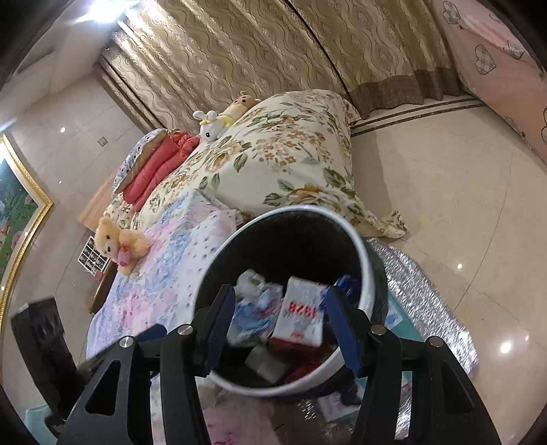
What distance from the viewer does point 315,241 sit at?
10.13 inches

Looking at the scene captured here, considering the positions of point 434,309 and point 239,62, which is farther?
point 239,62

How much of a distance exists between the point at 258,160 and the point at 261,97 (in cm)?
117.6

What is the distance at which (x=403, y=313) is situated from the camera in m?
0.31

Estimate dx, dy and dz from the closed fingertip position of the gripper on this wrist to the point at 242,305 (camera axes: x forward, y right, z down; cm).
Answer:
(7.6, -3.7, 3.5)

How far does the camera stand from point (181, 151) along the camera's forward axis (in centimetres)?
110.9

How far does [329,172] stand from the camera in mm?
559

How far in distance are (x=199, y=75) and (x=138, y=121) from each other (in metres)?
0.95

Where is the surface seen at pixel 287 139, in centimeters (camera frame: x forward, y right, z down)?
(60.0, 2.7, -29.2)

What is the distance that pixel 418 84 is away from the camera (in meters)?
0.96

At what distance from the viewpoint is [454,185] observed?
0.63m

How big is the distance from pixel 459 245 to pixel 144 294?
0.94 metres

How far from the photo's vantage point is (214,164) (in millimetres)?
687

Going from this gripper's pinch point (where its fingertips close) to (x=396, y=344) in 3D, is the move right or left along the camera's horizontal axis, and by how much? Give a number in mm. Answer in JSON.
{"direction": "right", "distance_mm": 45}

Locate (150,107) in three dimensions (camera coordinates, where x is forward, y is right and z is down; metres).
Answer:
(1.510, -1.260, -1.262)

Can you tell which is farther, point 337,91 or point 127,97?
point 127,97

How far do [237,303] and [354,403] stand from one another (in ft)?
0.52

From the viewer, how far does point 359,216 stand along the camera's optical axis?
1.990ft

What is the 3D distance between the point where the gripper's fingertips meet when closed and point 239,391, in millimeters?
94

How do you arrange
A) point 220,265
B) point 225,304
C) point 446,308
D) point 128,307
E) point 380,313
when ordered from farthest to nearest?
point 128,307, point 446,308, point 220,265, point 380,313, point 225,304

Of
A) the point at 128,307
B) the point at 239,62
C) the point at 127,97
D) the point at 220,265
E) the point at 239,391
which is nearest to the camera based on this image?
the point at 239,391

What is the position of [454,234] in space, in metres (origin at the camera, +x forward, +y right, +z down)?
(0.538, 0.607, -0.003)

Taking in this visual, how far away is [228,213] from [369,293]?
1.220 feet

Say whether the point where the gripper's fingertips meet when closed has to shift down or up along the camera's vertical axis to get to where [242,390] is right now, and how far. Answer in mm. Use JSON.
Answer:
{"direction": "down", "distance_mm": 86}

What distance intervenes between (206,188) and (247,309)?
605mm

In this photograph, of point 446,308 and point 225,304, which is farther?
point 446,308

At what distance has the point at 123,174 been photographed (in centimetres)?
105.4
